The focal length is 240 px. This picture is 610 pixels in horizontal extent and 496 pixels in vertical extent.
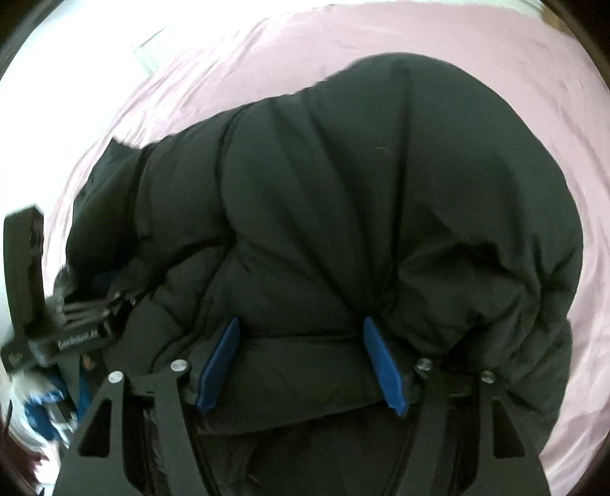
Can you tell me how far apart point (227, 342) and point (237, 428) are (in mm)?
40

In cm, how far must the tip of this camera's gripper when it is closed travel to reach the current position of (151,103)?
60.5

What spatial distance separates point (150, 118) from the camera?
0.36 meters

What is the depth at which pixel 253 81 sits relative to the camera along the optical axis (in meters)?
0.29

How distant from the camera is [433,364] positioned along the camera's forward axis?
0.245 feet

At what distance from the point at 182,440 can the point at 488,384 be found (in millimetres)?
99

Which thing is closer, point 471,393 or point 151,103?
point 471,393

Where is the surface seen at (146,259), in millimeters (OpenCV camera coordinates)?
(-116, 1, 149)

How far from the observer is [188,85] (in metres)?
0.36

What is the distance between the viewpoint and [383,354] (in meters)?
0.09

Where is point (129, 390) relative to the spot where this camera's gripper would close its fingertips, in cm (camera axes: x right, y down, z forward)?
(-6.4, 1.1, -7.1)

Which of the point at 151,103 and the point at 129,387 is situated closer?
the point at 129,387

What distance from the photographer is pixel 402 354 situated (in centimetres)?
8.3

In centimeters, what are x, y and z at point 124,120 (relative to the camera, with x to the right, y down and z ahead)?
(-47.5, -36.5, 41.6)

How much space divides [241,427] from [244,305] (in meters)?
0.06

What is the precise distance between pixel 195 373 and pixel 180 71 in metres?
0.69

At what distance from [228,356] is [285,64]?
39.7 centimetres

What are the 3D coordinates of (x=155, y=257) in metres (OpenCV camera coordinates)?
(-0.103, 0.000, 0.143)

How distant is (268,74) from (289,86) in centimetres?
6.4

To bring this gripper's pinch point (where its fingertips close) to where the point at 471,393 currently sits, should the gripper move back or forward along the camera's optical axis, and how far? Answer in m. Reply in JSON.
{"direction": "back", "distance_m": 0.070}

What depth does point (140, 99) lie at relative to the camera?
439mm

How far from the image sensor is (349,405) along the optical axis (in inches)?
3.56

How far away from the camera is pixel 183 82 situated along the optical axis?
1.218ft
